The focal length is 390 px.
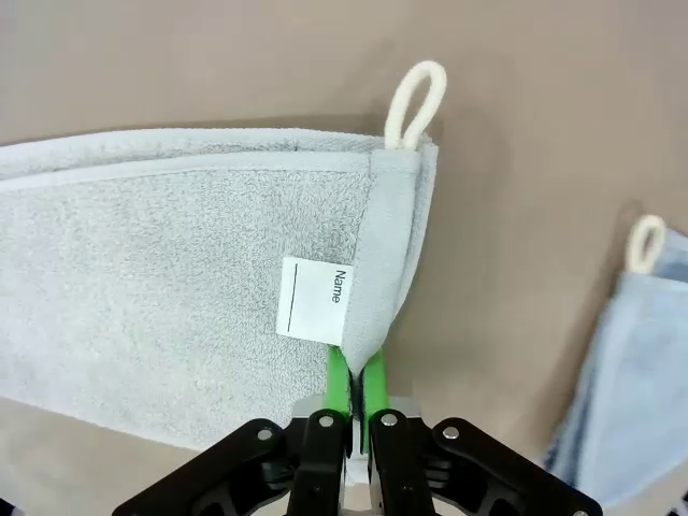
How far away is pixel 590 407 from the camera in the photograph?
0.179m

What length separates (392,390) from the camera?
0.206 m

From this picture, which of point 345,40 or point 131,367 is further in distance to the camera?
point 131,367

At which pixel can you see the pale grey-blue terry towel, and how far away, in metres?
(634, 376), 0.179 metres

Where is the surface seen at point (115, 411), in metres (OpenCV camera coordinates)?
(-0.142, 0.092, 0.200)

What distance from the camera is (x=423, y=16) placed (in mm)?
134

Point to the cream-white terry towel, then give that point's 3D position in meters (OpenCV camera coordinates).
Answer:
(160, 268), at (-0.085, 0.002, 0.166)

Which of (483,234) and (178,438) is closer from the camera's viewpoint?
(483,234)

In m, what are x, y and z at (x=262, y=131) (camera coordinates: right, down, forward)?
(-0.034, -0.054, 0.151)

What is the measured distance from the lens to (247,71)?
14.4 cm

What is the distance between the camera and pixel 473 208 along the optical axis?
0.165m

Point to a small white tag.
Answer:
[314, 296]

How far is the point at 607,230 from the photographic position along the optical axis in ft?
0.545

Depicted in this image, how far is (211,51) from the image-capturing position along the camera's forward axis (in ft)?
0.462

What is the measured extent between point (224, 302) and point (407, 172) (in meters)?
0.099

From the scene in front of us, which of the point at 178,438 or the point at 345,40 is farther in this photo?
the point at 178,438

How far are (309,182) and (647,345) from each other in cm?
20.5

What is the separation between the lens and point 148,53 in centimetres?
14.0

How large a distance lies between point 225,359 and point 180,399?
4.4 centimetres

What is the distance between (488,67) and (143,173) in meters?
0.157
